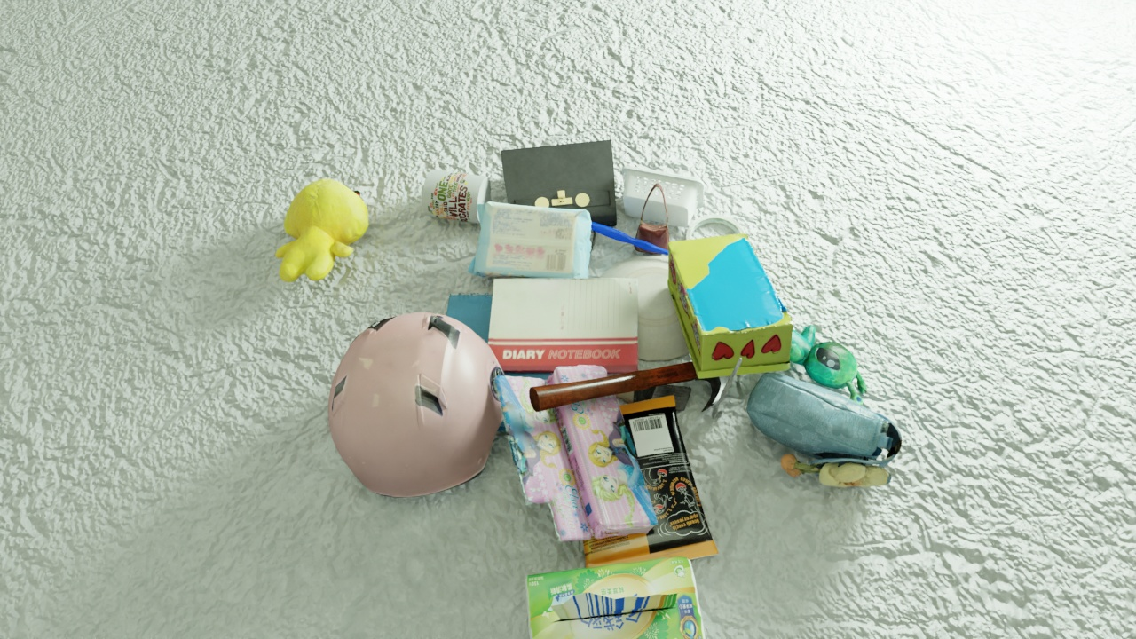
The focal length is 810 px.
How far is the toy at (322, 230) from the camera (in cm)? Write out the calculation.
Opposite edges: (322, 178), (322, 279)
Actual span ~ 15.6 cm
Span in pixels = 279 - 178 = 101 px
Depth = focal length * actual span / span in pixels = 810 * 15.6 / 101 = 125.1 cm
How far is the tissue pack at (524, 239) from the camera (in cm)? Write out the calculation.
Opposite edges: (479, 238), (591, 247)
Actual span ~ 16.9 cm
Span in pixels = sqrt((591 - 479)**2 + (247 - 238)**2) = 112 px
Depth = focal length * actual span / span in pixels = 810 * 16.9 / 112 = 122.2 cm
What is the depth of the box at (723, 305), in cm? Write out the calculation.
Opposite edges: (727, 235), (727, 376)
Actual span ~ 18.7 cm
Span in pixels = 376 - 235 = 141 px
Depth = focal length * actual span / span in pixels = 810 * 18.7 / 141 = 107.4 cm
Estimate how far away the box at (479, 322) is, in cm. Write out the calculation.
Opposite edges: (457, 293), (543, 379)
Actual span ~ 17.2 cm
Span in pixels = sqrt((543 - 457)**2 + (379 - 293)**2) = 122 px
Depth = focal length * actual span / span in pixels = 810 * 17.2 / 122 = 114.2 cm
